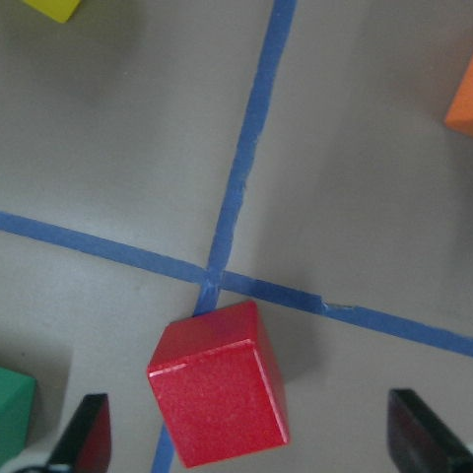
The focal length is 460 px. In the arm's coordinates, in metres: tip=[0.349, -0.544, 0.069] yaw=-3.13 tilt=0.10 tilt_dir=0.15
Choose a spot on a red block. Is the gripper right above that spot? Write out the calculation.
Red block: at (213, 371)
Spot straight below the gripper: (247, 371)
Offset right in the image: about -0.014 m
Offset up in the image: about -0.001 m
Image right, in the arm's axes = (cos(yaw), sin(yaw)) = (cos(-3.13), sin(-3.13)) = (-1.000, -0.012)
Image up, in the arm's axes = (-sin(yaw), cos(yaw)) = (0.012, -1.000)
Move = offset right * image right + offset up * image up = -0.014 * (-1.000, -0.012) + (-0.001) * (0.012, -1.000) = (0.014, 0.001) m
Target = tip + move = (0.349, -0.544) + (0.014, 0.001) = (0.363, -0.543) m
Distance to move = sqrt(0.014^2 + 0.001^2) = 0.014 m
Lined up (within 0.02 m)? 0.014 < 0.02, so yes
